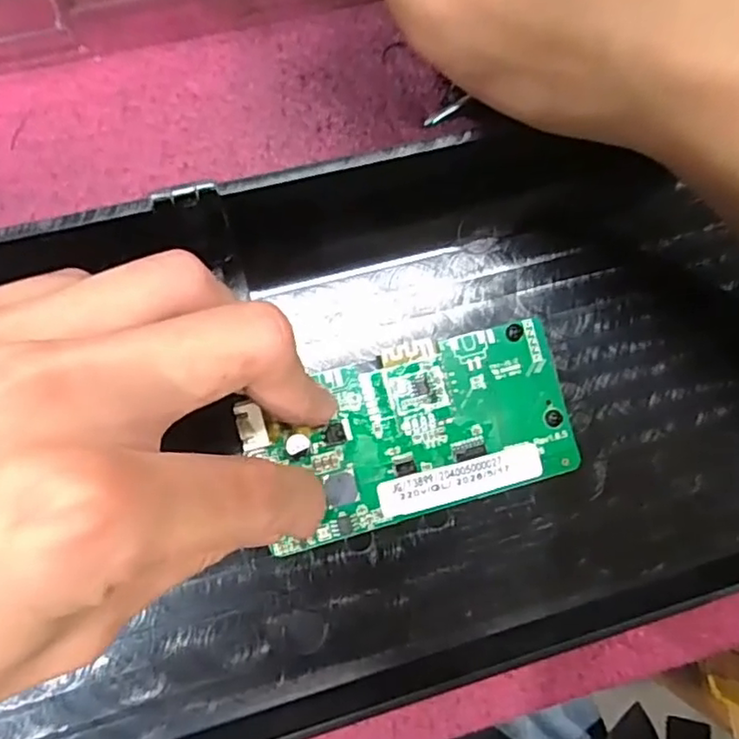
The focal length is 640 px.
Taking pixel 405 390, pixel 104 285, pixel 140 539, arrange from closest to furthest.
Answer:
pixel 140 539 → pixel 104 285 → pixel 405 390

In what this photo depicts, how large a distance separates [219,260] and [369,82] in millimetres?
78

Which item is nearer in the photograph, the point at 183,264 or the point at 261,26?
the point at 183,264

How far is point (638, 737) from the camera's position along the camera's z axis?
0.389m

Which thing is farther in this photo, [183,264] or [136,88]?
[136,88]

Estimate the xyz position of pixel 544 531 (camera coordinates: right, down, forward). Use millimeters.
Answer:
(53, 49, 195)

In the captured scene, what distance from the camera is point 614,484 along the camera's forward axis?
0.651ft

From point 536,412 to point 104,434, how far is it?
0.415 feet

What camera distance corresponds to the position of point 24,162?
0.625 ft

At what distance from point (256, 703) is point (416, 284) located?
0.129m

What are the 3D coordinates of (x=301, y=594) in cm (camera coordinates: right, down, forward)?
(-2.0, 6.6, 18.7)

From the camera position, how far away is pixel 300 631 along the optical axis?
185 mm

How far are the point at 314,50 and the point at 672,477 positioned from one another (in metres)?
0.177

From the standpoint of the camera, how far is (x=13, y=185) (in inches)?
7.47

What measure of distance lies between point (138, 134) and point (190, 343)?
104 millimetres

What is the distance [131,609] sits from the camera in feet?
0.449

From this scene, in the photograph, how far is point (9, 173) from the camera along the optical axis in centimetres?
18.9

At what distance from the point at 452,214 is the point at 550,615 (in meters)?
0.124

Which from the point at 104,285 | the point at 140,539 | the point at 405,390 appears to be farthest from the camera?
the point at 405,390

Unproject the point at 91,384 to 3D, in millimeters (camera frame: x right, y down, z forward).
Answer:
(-48, 3, 111)

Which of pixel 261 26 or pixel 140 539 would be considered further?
pixel 261 26

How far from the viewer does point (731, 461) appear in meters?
0.210

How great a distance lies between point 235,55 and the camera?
202mm
